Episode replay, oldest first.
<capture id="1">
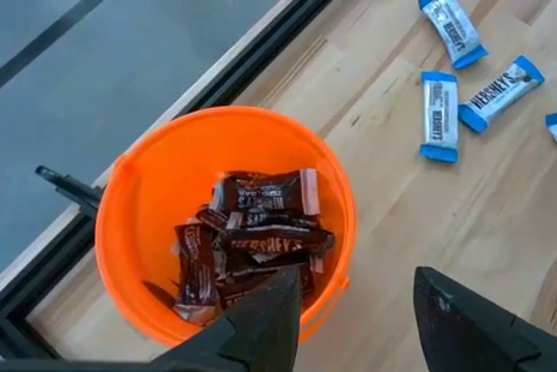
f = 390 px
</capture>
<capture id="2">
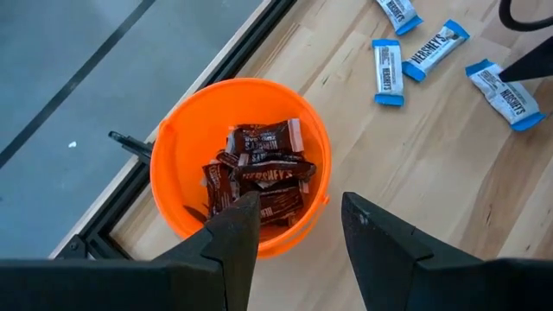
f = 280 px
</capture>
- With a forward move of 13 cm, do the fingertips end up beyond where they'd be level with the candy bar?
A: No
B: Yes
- A
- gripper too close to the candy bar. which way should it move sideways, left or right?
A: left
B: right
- A
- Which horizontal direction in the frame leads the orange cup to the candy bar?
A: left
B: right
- B
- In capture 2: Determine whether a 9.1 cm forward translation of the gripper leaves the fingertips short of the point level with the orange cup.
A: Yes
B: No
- A
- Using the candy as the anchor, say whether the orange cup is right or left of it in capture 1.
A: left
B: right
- A
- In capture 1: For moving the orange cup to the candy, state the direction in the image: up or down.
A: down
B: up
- B
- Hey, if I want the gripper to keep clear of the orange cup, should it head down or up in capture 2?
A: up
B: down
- B
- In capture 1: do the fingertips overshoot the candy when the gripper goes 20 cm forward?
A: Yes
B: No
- B
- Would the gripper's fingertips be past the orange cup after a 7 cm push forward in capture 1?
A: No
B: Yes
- A
